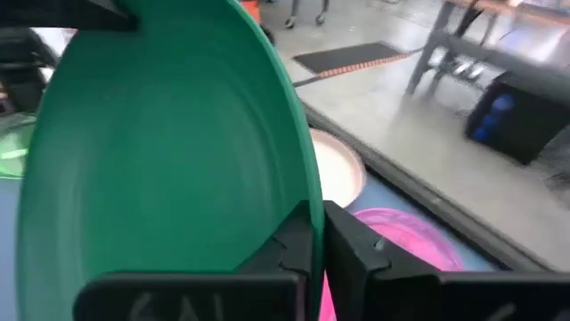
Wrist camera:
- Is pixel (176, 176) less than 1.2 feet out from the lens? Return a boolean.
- True
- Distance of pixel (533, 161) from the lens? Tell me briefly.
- Roughly 6.9 feet.
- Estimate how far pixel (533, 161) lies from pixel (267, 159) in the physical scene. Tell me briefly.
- Roughly 8.8 feet in a straight line.
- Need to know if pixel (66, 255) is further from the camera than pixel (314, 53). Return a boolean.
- False
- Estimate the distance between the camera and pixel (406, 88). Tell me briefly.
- 8.8 feet.
